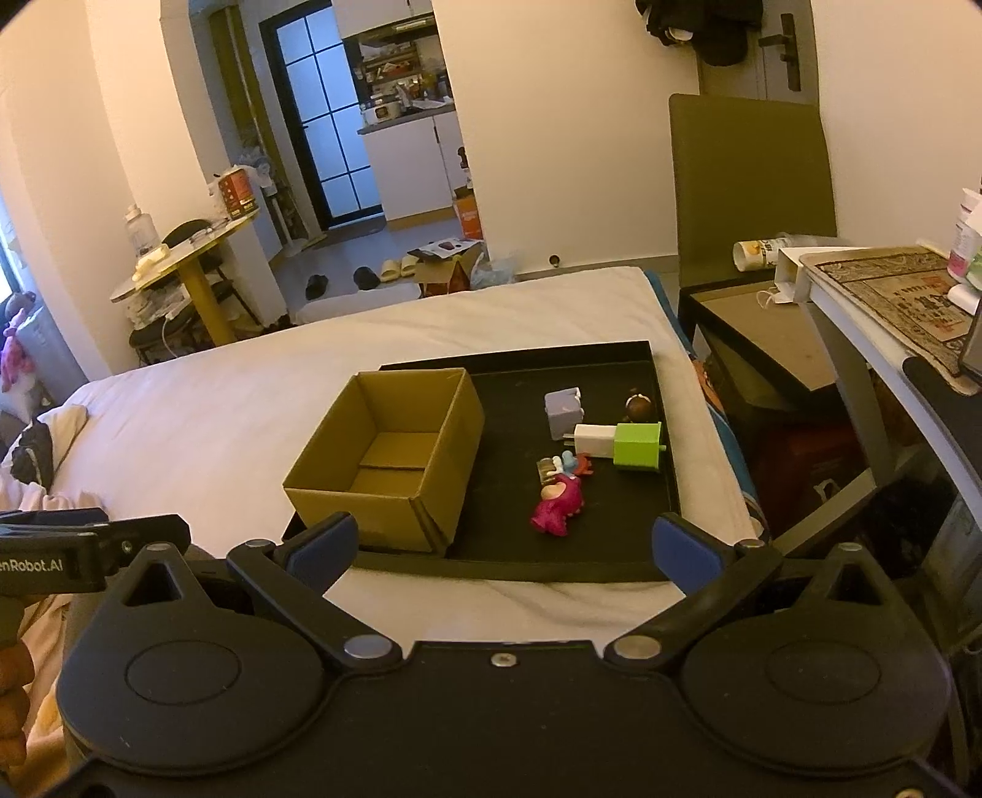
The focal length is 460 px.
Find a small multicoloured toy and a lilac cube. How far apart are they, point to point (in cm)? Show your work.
Small multicoloured toy: at (562, 464), depth ≈ 46.5 cm
Lilac cube: at (565, 413), depth ≈ 49.3 cm
Difference across the image ≈ 5.2 cm
Depth difference = 49.3 − 46.5 = 2.8 cm
Total distance = √(difference across the image² + depth difference²) = √(5.2² + 2.8²) = 5.9 cm
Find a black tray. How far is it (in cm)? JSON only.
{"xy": [614, 562], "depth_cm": 35.2}
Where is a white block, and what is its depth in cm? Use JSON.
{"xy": [595, 441], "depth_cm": 46.9}
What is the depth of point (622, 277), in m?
0.778
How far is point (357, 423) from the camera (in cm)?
52.6
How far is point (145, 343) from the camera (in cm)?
138.3
